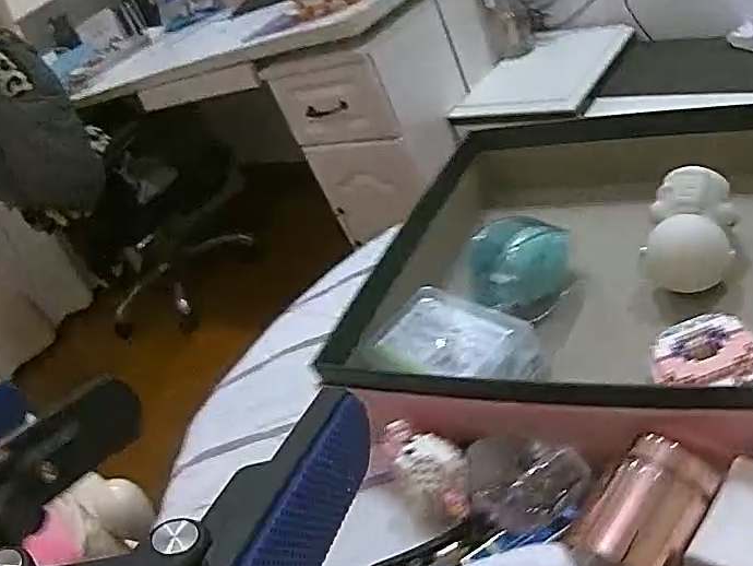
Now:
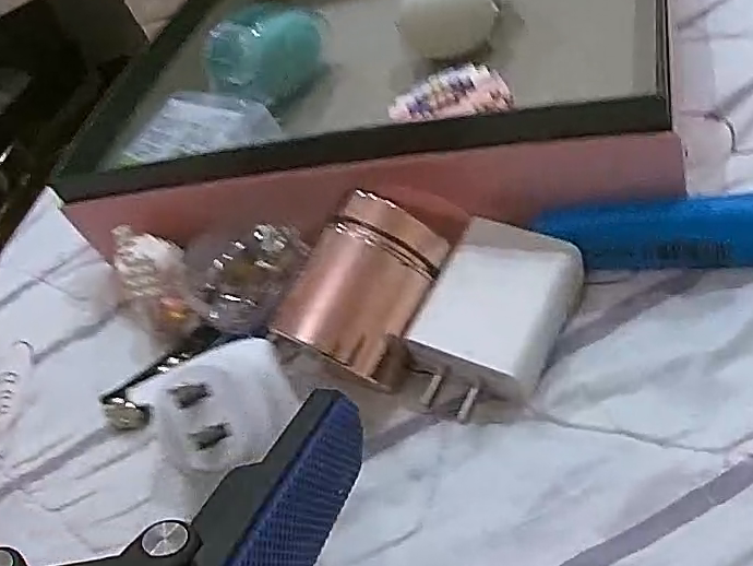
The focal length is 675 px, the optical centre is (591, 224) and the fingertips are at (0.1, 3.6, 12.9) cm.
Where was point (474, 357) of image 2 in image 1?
out of view
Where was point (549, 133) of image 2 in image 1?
out of view
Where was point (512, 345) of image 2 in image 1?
out of view
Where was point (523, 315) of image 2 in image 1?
out of view
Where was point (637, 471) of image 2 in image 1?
out of view
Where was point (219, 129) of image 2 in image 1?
[489, 342]
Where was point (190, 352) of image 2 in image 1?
[466, 539]
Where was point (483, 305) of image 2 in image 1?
[749, 529]
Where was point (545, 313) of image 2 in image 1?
out of view
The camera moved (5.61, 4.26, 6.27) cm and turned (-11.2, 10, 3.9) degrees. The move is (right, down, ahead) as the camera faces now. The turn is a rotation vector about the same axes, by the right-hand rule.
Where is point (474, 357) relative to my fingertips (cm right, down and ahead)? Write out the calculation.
Match in image 1: out of view, so can't triangulate
Depth by eye ≈ 19.0 cm
Right of the camera = (x − centre x) × depth / focal length = (474 − 591) × 19.0 / 675 = -3.3 cm
Down from the camera = (y − centre y) × depth / focal length = (357 − 224) × 19.0 / 675 = 3.7 cm
Offset = (right, down, depth) − fingertips = (-3.3, 3.7, 19.0) − (0.1, 3.6, 12.9) = (-3.4, 0.1, 6.1) cm
Would the fingertips close on that exact spot? no
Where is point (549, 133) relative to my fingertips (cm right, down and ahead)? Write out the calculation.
Match in image 1: out of view, so can't triangulate
Depth by eye ≈ 20.5 cm
Right of the camera = (x − centre x) × depth / focal length = (549 − 591) × 20.5 / 675 = -1.3 cm
Down from the camera = (y − centre y) × depth / focal length = (133 − 224) × 20.5 / 675 = -2.8 cm
Offset = (right, down, depth) − fingertips = (-1.3, -2.8, 20.5) − (0.1, 3.6, 12.9) = (-1.4, -6.4, 7.6) cm
Would the fingertips close on that exact spot? no
